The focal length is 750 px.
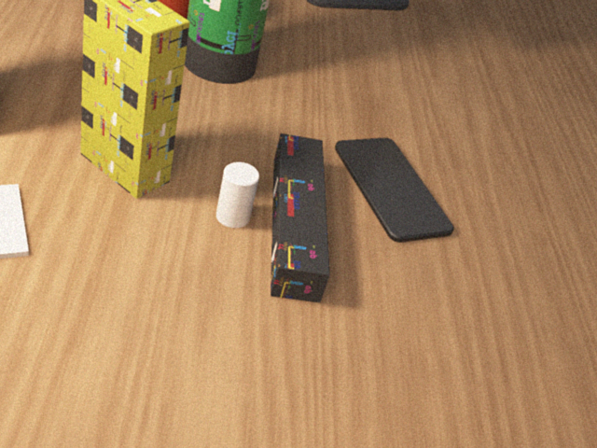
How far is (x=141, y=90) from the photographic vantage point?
0.623m

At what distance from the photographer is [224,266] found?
0.661 metres

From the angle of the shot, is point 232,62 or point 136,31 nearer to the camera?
point 136,31

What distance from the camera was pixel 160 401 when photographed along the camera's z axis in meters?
0.550

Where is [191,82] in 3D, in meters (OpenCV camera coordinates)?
(-0.122, -0.161, 0.859)

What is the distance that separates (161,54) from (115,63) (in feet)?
0.160

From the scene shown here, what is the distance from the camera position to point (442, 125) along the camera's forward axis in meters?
0.907

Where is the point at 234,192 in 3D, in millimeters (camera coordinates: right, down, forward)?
(-57, -28, 669)

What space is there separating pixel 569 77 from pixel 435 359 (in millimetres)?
615

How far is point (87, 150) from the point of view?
0.717m

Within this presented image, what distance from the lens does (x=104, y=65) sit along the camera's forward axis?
641 mm

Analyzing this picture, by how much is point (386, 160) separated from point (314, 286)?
0.759ft

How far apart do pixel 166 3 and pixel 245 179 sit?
328 millimetres

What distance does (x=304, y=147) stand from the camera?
0.751 metres

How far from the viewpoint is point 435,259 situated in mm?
726

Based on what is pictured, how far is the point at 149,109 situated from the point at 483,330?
0.351 meters

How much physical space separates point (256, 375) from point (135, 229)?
182mm

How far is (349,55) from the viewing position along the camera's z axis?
3.226 feet

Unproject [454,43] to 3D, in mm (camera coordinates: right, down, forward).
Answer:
(225, -259, 1075)
